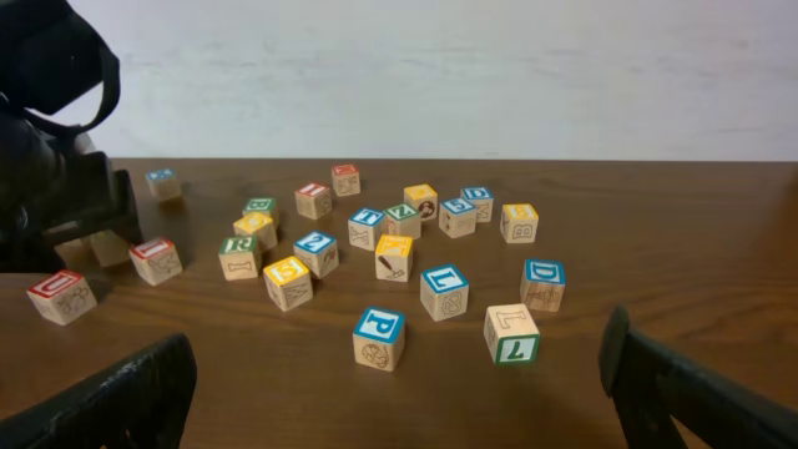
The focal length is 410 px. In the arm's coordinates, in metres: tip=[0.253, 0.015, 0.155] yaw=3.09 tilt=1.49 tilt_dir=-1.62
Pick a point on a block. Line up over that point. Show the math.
Block: at (378, 337)
Spot straight below the gripper: below the image
Error right in the image ≈ -0.017 m
Error up in the image ≈ 0.139 m
Image right, in the arm's axes = (cos(yaw), sin(yaw)) = (cos(3.09), sin(3.09)) = (-0.999, 0.052)
Image up, in the arm's axes = (-sin(yaw), cos(yaw)) = (-0.052, -0.999)
Move = error right * image right + error up * image up = -0.017 * (-0.999, 0.052) + 0.139 * (-0.052, -0.999) = (0.010, -0.140) m
New position = tip + move = (0.253, 0.015) + (0.010, -0.140) = (0.263, -0.125) m
Distance to move = sqrt(0.010^2 + (-0.140)^2) = 0.140 m
Already lined up (within 0.02 m)? 0.140 >= 0.02, so no
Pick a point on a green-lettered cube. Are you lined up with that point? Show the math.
Green-lettered cube: at (511, 329)
Spot straight below the gripper: below the image
Error right in the image ≈ 0.076 m
Error up in the image ≈ 0.145 m
Image right, in the arm's axes = (cos(yaw), sin(yaw)) = (cos(3.09), sin(3.09)) = (-0.999, 0.052)
Image up, in the arm's axes = (-sin(yaw), cos(yaw)) = (-0.052, -0.999)
Move = error right * image right + error up * image up = 0.076 * (-0.999, 0.052) + 0.145 * (-0.052, -0.999) = (-0.083, -0.141) m
New position = tip + move = (0.253, 0.015) + (-0.083, -0.141) = (0.170, -0.126) m
Distance to move = sqrt((-0.083)^2 + (-0.141)^2) = 0.164 m
Lined up (within 0.02 m)? 0.164 >= 0.02, so no
